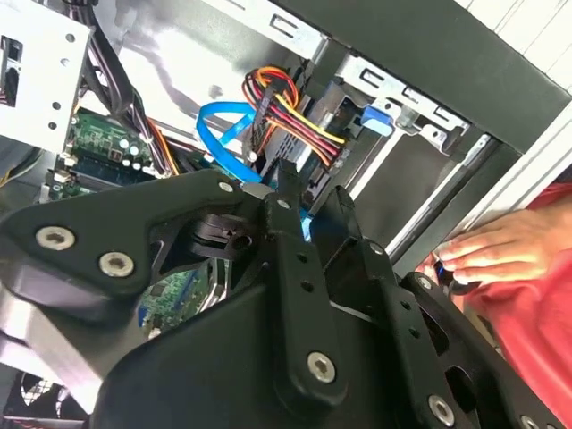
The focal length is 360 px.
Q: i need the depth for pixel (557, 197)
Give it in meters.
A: About 0.515 m.
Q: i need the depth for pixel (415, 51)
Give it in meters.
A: About 0.154 m.
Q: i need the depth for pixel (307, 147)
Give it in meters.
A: About 0.203 m.
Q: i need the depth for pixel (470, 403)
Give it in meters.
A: About 0.087 m.
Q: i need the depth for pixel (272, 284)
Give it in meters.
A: About 0.083 m.
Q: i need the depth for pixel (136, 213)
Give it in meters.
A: About 0.081 m.
